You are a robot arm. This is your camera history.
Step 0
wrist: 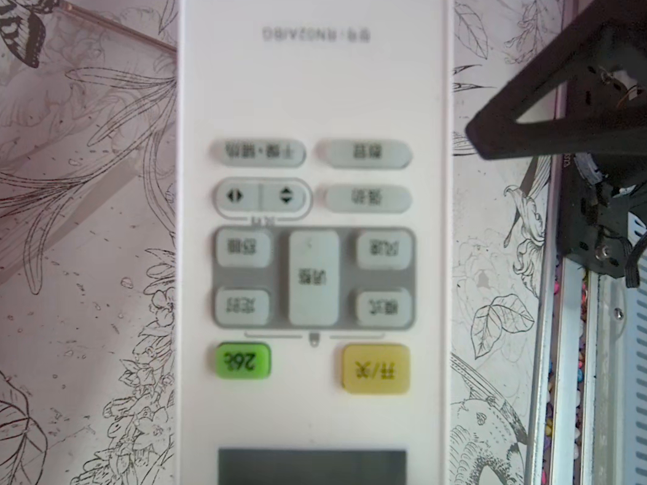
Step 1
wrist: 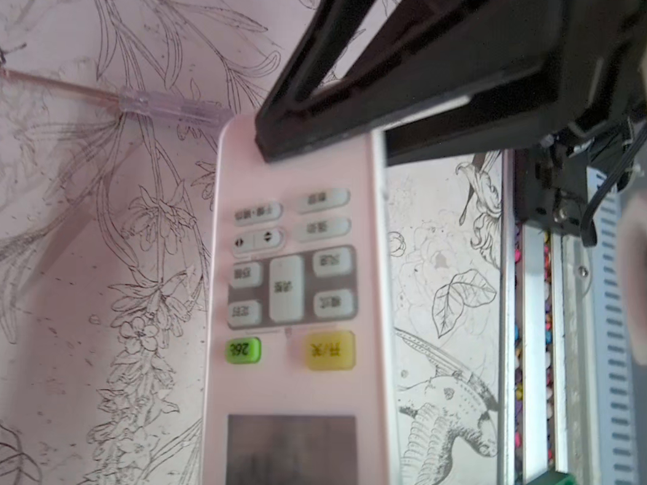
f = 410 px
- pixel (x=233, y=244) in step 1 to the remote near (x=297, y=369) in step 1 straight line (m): 0.043
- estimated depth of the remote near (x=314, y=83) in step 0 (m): 0.083
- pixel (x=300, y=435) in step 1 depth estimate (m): 0.101
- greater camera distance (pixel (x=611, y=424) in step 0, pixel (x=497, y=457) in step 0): pixel (x=611, y=424) in step 0
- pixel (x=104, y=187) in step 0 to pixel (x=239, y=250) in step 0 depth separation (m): 0.153
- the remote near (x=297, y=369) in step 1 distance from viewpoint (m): 0.106
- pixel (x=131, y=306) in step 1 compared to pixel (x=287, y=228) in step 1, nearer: pixel (x=287, y=228) in step 1
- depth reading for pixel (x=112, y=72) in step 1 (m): 0.291
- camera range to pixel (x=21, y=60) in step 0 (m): 0.235
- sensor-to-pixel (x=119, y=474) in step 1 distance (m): 0.220
